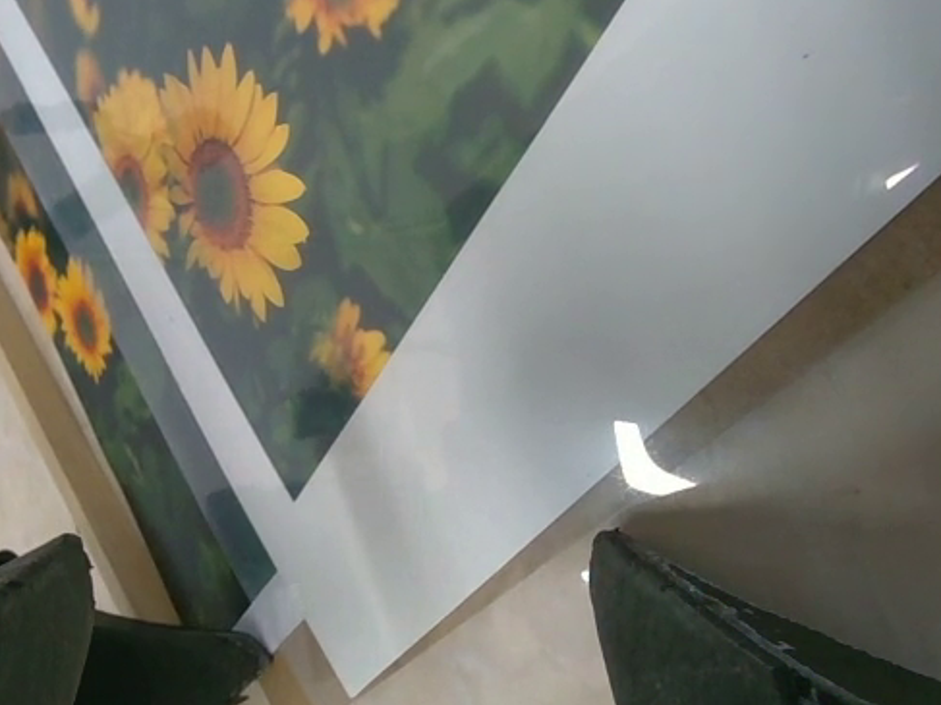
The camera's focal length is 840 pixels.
hand lateral shift for the brown board seen at <831, 315>: right by 6.6 cm
